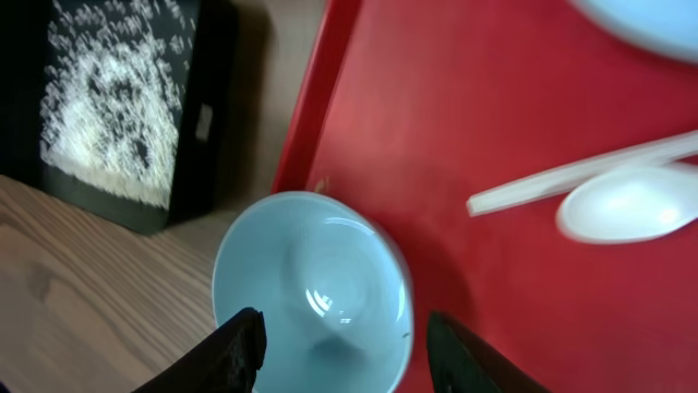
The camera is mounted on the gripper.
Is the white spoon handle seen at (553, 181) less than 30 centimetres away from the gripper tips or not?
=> yes
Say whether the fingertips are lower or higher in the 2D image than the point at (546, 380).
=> higher
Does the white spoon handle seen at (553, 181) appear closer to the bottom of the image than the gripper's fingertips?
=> no
